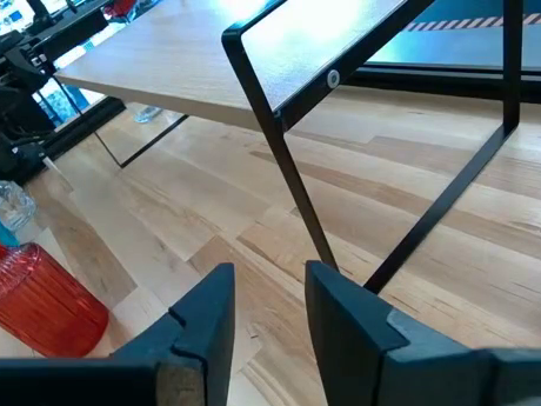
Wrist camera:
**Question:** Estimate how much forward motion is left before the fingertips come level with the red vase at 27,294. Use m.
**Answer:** ~0.135 metres

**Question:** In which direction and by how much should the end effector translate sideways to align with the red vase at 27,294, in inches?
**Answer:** 6.2 inches left

